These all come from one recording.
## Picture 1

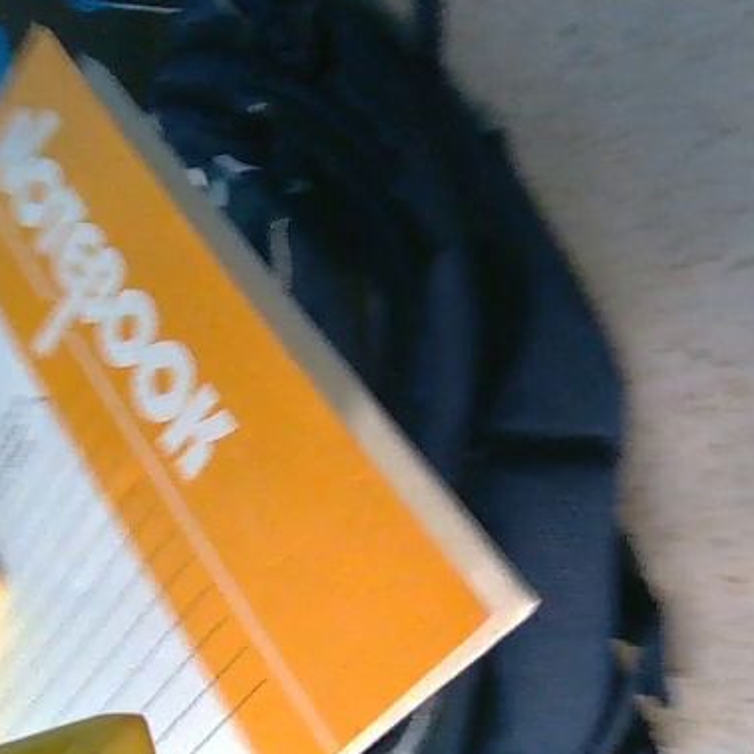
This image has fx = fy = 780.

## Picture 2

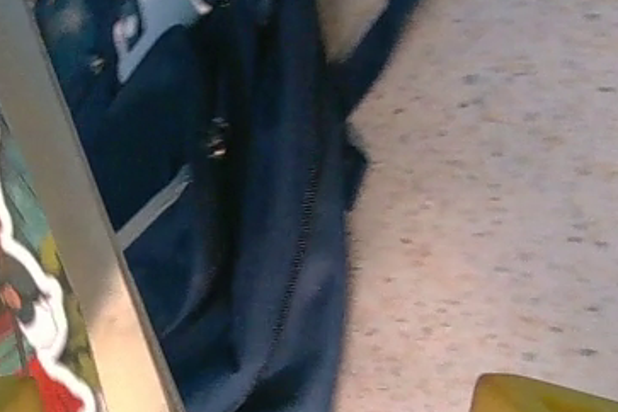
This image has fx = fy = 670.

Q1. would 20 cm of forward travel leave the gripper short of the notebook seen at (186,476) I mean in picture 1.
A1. no

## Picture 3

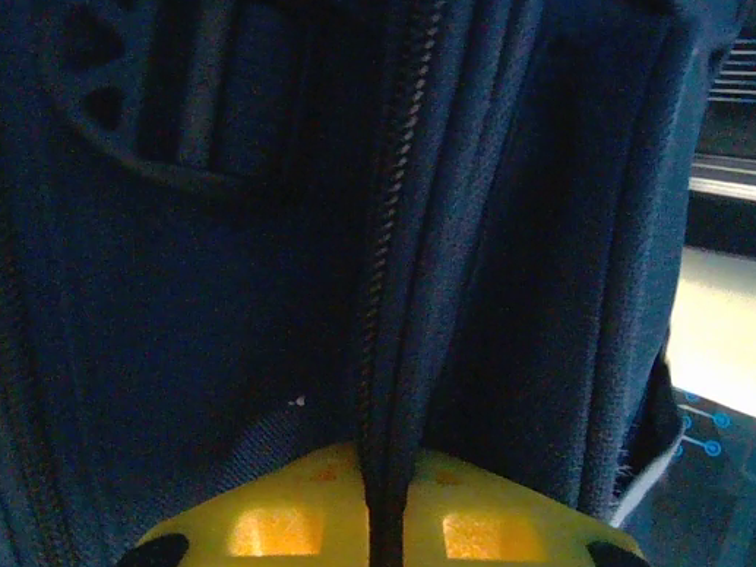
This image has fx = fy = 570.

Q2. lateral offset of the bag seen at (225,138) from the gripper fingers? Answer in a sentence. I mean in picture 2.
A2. The side-to-side move that centers the gripper on the bag seen at (225,138) is 1.1 cm to the left.

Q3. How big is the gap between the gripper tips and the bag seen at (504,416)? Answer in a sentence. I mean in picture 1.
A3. Distance from the claw tips to the bag seen at (504,416) is estimated at 14.7 cm.

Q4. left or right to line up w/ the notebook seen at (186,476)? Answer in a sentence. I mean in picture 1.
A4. Measured against the claw, the notebook seen at (186,476) lies left.

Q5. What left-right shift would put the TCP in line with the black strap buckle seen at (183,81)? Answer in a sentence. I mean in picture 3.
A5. The TCP must translate sideways to align with the black strap buckle seen at (183,81), by 3.3 cm to the left.

